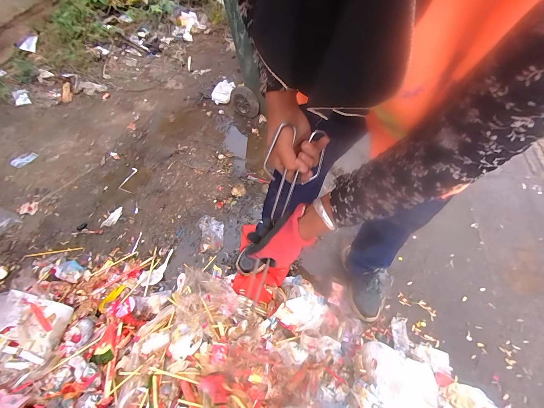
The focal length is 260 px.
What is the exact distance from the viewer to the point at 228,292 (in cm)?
81.4

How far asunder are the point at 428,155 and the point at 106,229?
4.074 ft

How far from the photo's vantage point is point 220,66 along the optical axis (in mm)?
2009

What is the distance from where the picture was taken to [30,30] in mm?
1836

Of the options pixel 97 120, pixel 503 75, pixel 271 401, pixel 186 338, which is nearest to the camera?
pixel 503 75

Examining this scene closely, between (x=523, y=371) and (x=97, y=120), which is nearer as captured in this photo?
(x=523, y=371)

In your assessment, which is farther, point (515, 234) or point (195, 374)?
point (515, 234)

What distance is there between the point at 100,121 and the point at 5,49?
2.986ft

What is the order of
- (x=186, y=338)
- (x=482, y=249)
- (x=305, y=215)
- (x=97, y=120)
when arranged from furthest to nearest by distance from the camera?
1. (x=97, y=120)
2. (x=482, y=249)
3. (x=186, y=338)
4. (x=305, y=215)

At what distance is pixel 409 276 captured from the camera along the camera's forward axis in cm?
101.1

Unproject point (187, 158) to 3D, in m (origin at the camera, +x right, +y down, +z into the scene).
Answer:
(-0.464, -0.251, 1.403)

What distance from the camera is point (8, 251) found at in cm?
103.9

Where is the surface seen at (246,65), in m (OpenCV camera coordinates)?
(-0.139, -0.746, 1.380)

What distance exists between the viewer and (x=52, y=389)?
69.9cm

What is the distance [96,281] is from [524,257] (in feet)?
5.640

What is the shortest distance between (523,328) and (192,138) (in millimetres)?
1674

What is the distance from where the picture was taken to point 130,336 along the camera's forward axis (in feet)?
2.712

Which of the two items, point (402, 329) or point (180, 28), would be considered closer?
point (402, 329)

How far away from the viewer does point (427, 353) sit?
2.742 feet

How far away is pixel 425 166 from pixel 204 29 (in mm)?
2697

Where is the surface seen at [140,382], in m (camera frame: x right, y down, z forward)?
(-0.360, 0.489, 0.702)

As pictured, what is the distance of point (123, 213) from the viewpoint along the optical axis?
1.173 meters

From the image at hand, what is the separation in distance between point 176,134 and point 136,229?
64.1cm
